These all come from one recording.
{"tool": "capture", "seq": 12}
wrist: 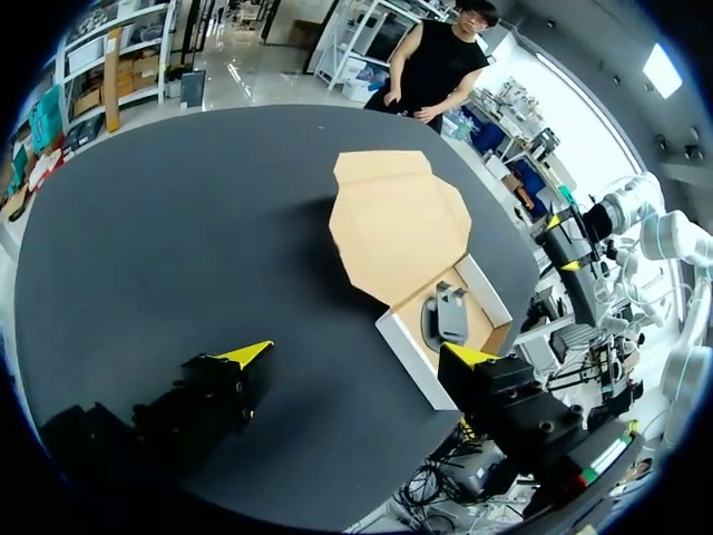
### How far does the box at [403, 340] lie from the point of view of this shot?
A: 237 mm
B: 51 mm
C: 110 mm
A: 237 mm

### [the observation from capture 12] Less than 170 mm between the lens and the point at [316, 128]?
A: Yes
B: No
B: No

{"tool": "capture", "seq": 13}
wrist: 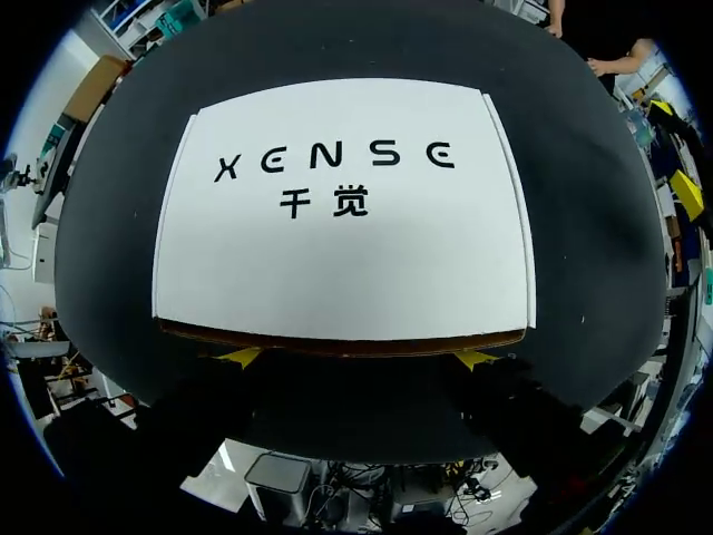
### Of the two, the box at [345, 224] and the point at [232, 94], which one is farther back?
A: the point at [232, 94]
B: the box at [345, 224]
A: the point at [232, 94]

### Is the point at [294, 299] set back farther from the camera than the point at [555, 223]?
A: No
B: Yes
A: No

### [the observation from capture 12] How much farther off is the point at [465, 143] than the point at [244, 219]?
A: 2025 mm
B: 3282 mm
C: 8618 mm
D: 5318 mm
B: 3282 mm

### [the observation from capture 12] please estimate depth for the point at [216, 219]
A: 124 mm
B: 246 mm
B: 246 mm

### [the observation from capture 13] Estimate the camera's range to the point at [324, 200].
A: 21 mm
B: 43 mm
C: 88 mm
C: 88 mm

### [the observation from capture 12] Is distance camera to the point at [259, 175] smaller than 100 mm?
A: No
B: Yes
A: No

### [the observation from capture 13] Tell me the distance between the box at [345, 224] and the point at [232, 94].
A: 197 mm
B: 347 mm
A: 197 mm

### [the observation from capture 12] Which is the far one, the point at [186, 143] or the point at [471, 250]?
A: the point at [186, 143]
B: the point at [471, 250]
B: the point at [471, 250]

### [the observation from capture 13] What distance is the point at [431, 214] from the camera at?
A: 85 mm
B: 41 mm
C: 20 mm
A: 85 mm

